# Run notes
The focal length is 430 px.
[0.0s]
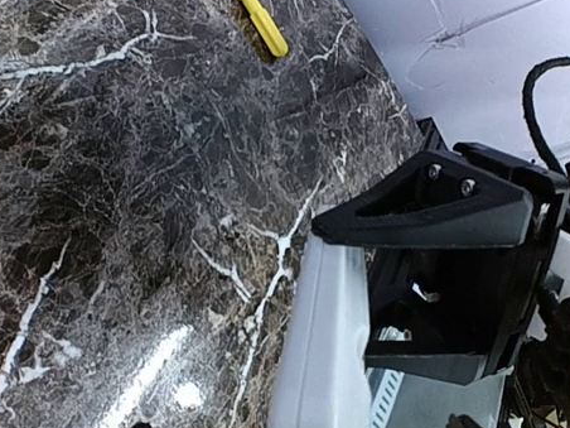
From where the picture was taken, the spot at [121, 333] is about 26.1 centimeters away.
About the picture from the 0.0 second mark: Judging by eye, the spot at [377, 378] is 44.9 centimeters from the camera.
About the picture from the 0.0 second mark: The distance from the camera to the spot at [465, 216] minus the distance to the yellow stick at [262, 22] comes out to -28.8 centimeters.
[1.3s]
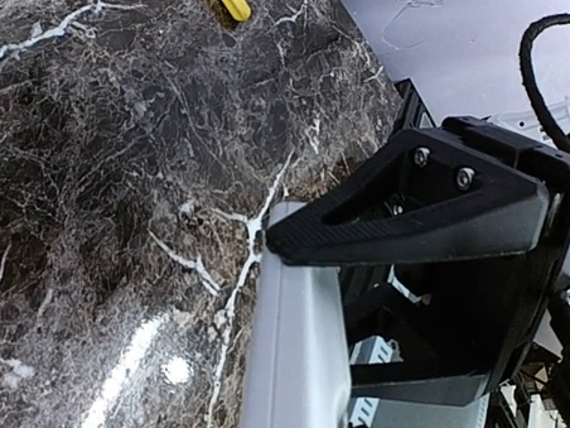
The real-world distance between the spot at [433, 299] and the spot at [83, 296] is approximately 19.5 centimeters.
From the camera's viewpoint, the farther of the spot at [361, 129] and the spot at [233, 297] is the spot at [361, 129].
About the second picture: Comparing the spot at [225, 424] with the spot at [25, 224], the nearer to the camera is the spot at [25, 224].
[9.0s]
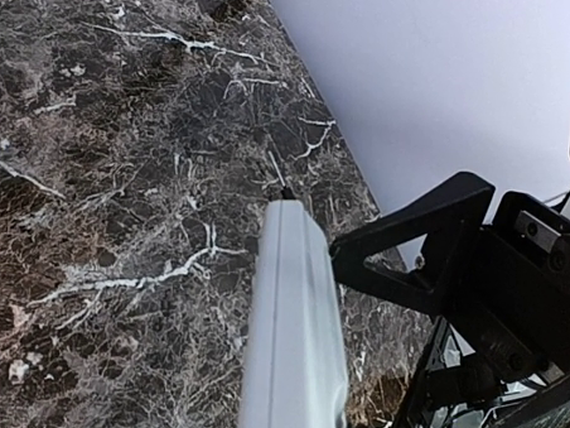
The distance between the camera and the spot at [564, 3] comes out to 53.9 centimeters.
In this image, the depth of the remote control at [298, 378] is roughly 7.6 centimeters.
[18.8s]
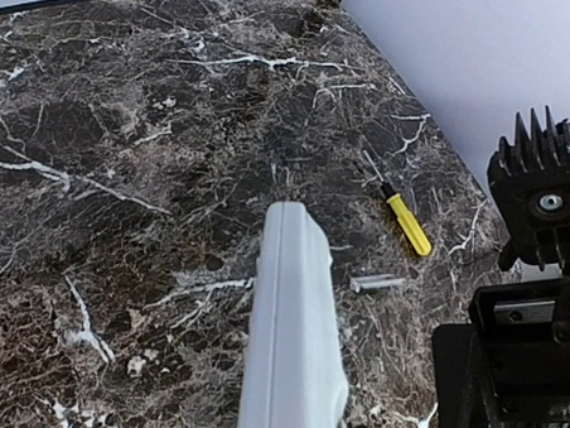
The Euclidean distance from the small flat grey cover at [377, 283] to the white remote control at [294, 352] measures 38.8 centimeters.
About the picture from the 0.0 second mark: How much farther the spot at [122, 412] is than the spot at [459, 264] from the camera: 5.6 centimeters.
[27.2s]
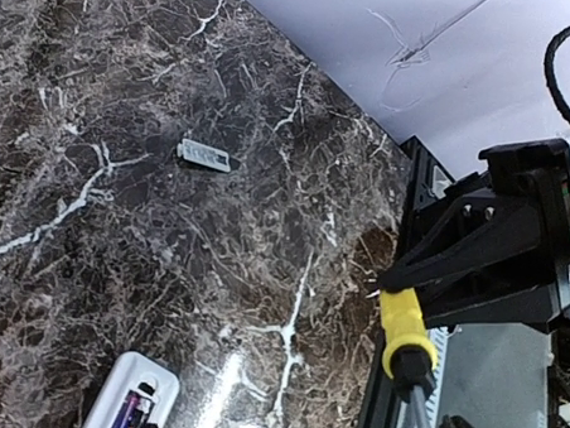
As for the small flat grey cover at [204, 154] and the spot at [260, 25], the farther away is the spot at [260, 25].
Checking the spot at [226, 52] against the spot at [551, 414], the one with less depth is the spot at [226, 52].
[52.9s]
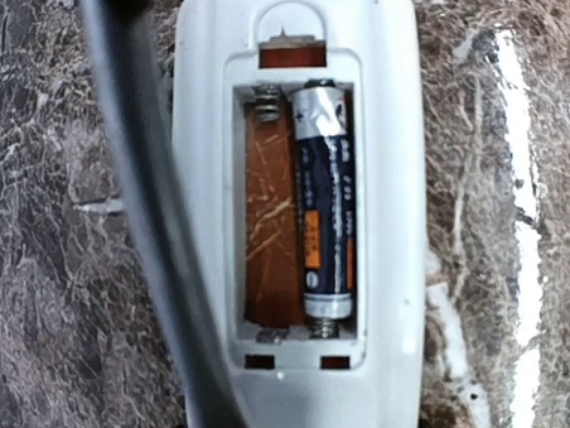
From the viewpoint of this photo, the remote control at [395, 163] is 7.4 centimeters away.
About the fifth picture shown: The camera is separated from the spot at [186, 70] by 46.0 centimeters.
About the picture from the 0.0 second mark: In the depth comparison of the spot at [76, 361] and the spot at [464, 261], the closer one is the spot at [464, 261].
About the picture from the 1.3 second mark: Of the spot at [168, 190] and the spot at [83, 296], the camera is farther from the spot at [168, 190].
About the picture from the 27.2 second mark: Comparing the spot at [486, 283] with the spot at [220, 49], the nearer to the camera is the spot at [486, 283].
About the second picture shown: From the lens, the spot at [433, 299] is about 17.5 centimeters away.
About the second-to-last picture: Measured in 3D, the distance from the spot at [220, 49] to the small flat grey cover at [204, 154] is 17.7 centimeters.
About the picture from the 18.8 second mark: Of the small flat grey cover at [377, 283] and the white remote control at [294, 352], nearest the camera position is the white remote control.
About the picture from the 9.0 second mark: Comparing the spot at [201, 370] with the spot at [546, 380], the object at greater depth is the spot at [201, 370].
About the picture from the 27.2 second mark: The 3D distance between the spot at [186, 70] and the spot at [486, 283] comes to 39.0 centimeters.
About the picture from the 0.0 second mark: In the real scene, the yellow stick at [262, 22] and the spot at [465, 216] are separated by 36.4 centimeters, point to point.
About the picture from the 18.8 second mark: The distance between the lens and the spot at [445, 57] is 71.3 centimeters.
